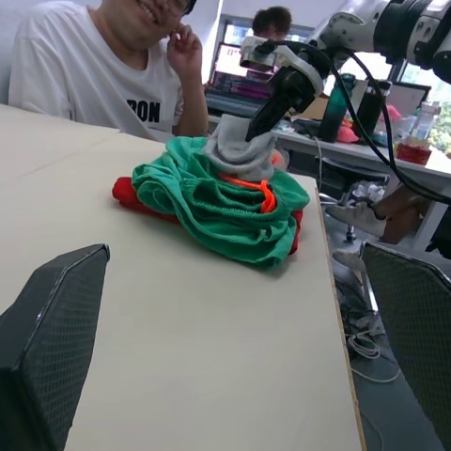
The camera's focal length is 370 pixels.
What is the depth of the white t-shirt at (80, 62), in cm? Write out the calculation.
Physical size ≈ 39.9 cm
Opposite edges: (14, 47), (180, 87)
Apparent size = √((180 − 14)² + (87 − 47)²) = 171 px
Depth = focal length × physical size / apparent size = 370 × 39.9 / 171 = 86.3 cm
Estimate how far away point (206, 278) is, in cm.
33.1
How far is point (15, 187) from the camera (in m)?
0.436
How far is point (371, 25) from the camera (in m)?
0.397
